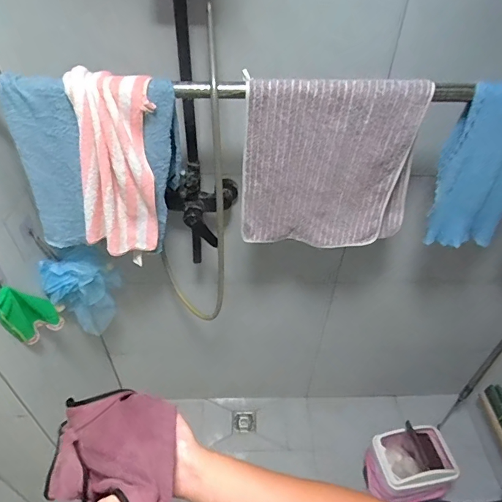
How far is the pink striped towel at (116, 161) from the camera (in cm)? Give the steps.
Edges: (105, 71), (132, 251)
Actual size ≈ 35.6 cm
Apparent size = √((132 − 105)² + (251 − 71)²) = 182 px
Focal length ≈ 400 px
Depth = focal length × actual size / apparent size = 400 × 35.6 / 182 = 78.2 cm
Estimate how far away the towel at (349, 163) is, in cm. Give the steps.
Edges: (242, 163), (411, 163)
Actual size ≈ 33.6 cm
Apparent size = 411 − 242 = 169 px
Depth = focal length × actual size / apparent size = 400 × 33.6 / 169 = 79.5 cm
